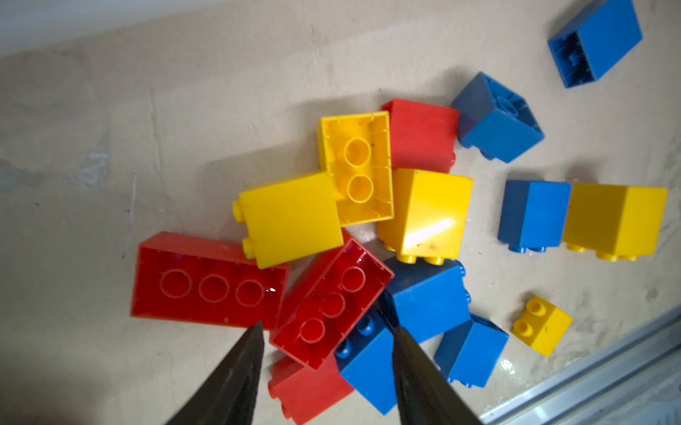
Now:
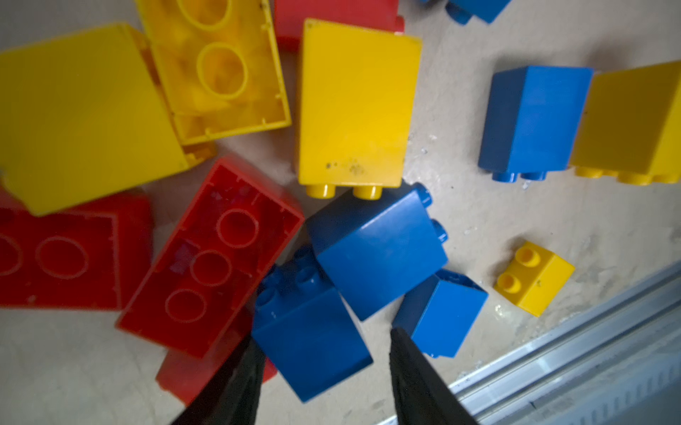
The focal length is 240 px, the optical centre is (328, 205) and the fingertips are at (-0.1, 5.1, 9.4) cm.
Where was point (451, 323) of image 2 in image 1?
[482, 357]
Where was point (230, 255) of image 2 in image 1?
[345, 297]
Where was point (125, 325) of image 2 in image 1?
[275, 341]
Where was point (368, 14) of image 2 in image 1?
[436, 154]
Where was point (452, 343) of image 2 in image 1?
[482, 376]
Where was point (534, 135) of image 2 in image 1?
[536, 224]
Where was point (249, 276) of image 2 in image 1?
[354, 311]
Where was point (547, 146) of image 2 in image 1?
[545, 231]
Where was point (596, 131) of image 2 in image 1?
[578, 221]
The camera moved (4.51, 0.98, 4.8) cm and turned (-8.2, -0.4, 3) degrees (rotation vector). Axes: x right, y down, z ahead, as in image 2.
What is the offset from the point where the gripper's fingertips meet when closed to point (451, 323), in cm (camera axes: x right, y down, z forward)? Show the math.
Same point in image 1: (482, 357)
Lens distortion: small
With the camera's turn undone = (482, 357) rotated by (8.2, 0.4, -3) degrees = (479, 306)
Disparity in x = 479 − 451 = 28 px
Pixels from centre = 479 − 328 = 151 px
Depth = (focal length × move right − pixels from centre × move ahead) / disparity = (240 × 4.51 − 151 × 4.8) / 28 = (1082.4 − 724.8) / 28 = 357.6 / 28 = 12.8 cm
Right of the camera ≈ 6.7 cm
Down from the camera ≈ 5.9 cm
From the fingertips = (right, down, depth) − fingertips = (6.7, 5.9, 12.8) − (-0.1, 5.1, 9.4) = (6.8, 0.8, 3.4) cm
Would the fingertips close on that exact spot? no
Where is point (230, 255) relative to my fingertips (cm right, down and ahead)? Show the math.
Same point in image 1: (345, 297)
Lens distortion: small
With the camera's turn undone = (345, 297) rotated by (8.2, 0.4, -3) degrees = (350, 258)
Disparity in x = 350 − 230 = 120 px
Pixels from centre = 350 − 328 = 22 px
Depth = (focal length × move right − pixels from centre × move ahead) / disparity = (240 × 4.51 − 22 × 4.8) / 120 = (1082.4 − 105.6) / 120 = 976.8 / 120 = 8.1 cm
Right of the camera = (x − centre x) × depth / focal length = (230 − 328) × 8.1 / 240 = -3.3 cm
Down from the camera = (y − centre y) × depth / focal length = (255 − 205) × 8.1 / 240 = 1.7 cm
From the fingertips = (right, down, depth) − fingertips = (-3.3, 1.7, 8.1) − (-0.1, 5.1, 9.4) = (-3.2, -3.4, -1.3) cm
Would the fingertips close on that exact spot? no
